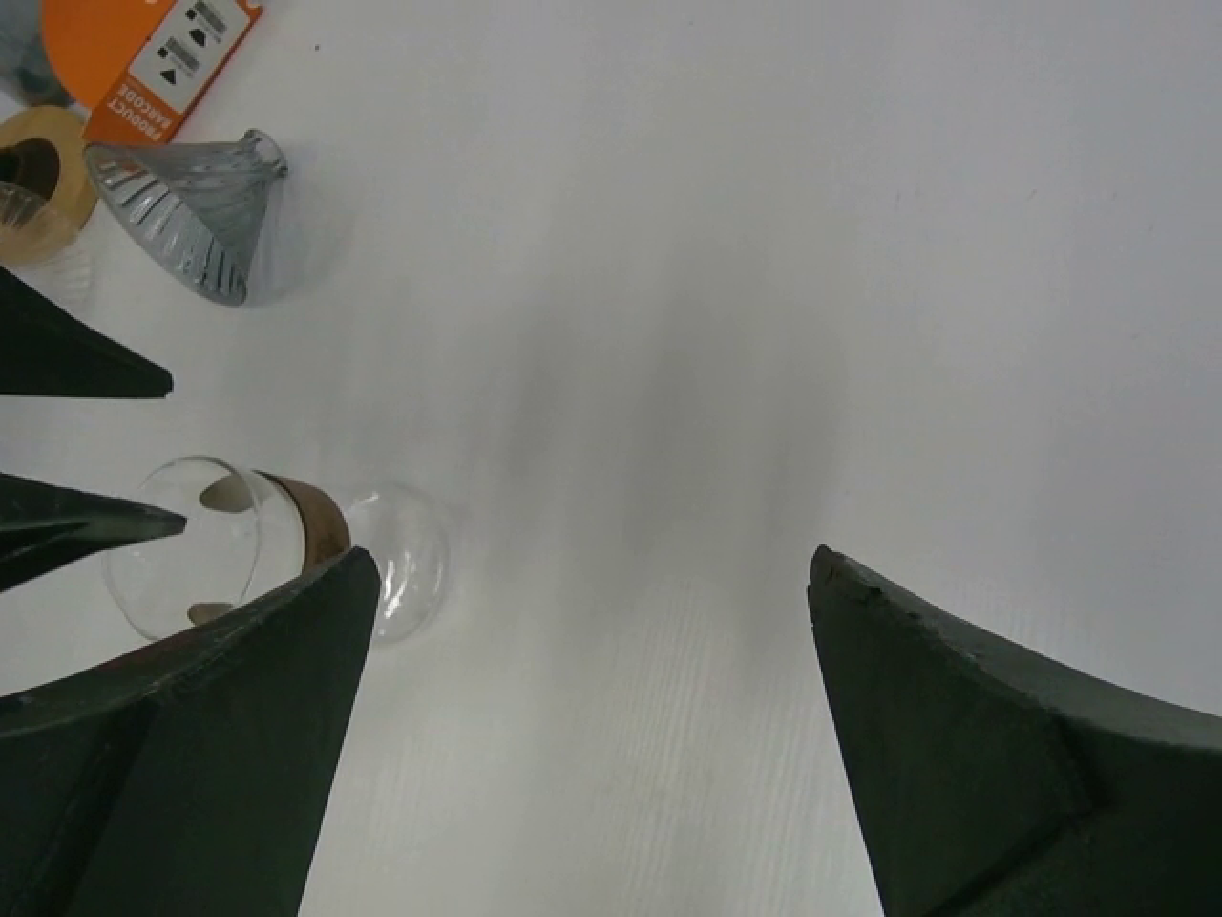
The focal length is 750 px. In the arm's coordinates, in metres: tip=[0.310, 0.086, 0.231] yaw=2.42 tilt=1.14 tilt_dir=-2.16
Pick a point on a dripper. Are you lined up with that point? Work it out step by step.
Dripper: pixel (193, 201)
Where the gripper would land, going straight down: (726, 615)
Gap right in the image ≈ -0.305 m
Gap up in the image ≈ 0.243 m
Image right, in the arm's axes = (cos(yaw), sin(yaw)) = (cos(2.42), sin(2.42)) = (-0.751, 0.661)
Image up, in the arm's axes = (-sin(yaw), cos(yaw)) = (-0.661, -0.751)
Move = gap right * image right + gap up * image up = -0.305 * (-0.751, 0.661) + 0.243 * (-0.661, -0.751) = (0.068, -0.384) m
Goal = tip + move = (0.310, 0.086) + (0.068, -0.384) = (0.378, -0.298) m
Length of the move = sqrt(0.068^2 + (-0.384)^2) = 0.390 m
Lined up (within 0.02 m)? 0.390 >= 0.02, so no
